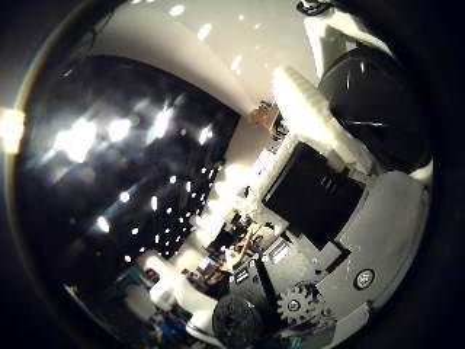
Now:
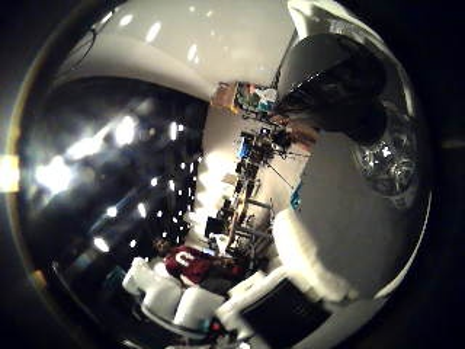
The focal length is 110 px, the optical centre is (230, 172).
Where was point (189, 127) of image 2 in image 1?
[218, 135]
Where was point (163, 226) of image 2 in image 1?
[168, 222]
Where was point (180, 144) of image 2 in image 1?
[206, 149]
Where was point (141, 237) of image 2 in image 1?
[143, 227]
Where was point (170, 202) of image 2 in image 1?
[182, 202]
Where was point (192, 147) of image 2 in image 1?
[216, 155]
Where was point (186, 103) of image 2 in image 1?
[218, 111]
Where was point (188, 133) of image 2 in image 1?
[215, 140]
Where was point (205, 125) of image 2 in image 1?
[233, 137]
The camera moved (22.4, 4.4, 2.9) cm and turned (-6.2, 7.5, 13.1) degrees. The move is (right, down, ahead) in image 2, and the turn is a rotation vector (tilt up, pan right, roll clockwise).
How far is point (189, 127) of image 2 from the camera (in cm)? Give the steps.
Match in image 1: (218, 135)
Lens distortion: small
Without the rotation = (218, 135) rotated by (6.2, -7.5, -13.1) degrees = (192, 126)
Disparity in x = 192 − 189 = 3 px, too small to triangulate
Depth by eye ≈ 478.1 cm
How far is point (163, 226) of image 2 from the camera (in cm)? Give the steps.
Match in image 1: (168, 222)
Lens distortion: too large to triangulate
Depth by eye ≈ 467.9 cm
